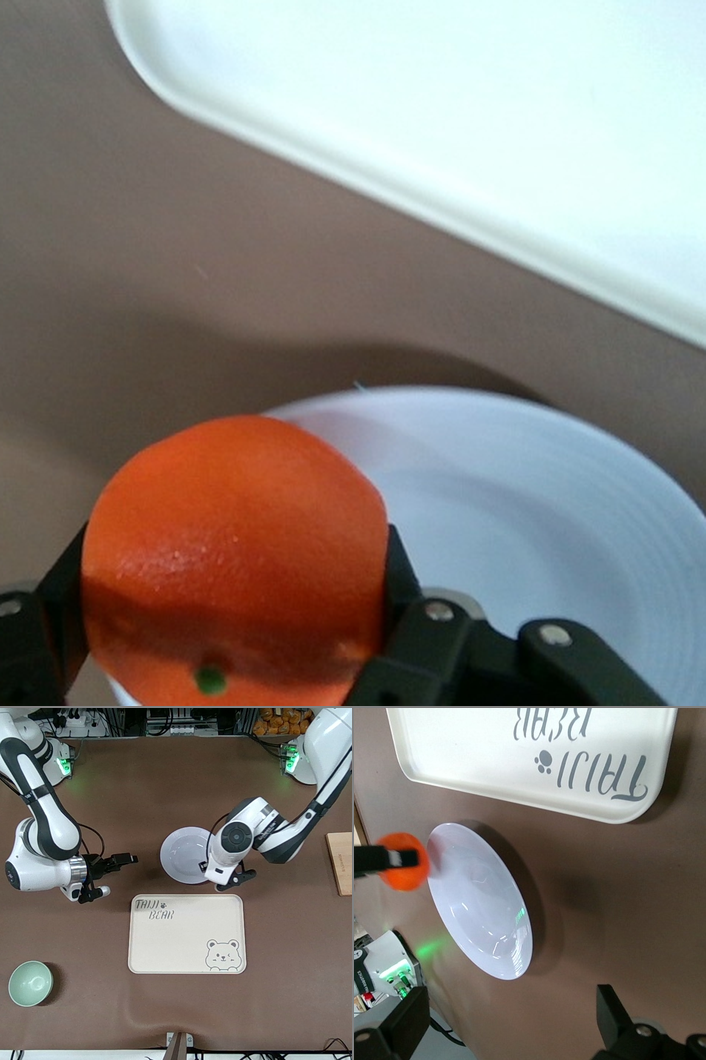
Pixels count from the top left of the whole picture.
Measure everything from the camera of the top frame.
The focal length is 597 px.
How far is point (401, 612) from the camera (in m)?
0.118
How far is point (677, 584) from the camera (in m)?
0.197
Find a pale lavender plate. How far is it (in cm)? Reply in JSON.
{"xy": [550, 538], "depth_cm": 20.6}
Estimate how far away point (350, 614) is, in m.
0.122
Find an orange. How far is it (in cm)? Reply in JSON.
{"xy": [235, 530], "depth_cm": 12.3}
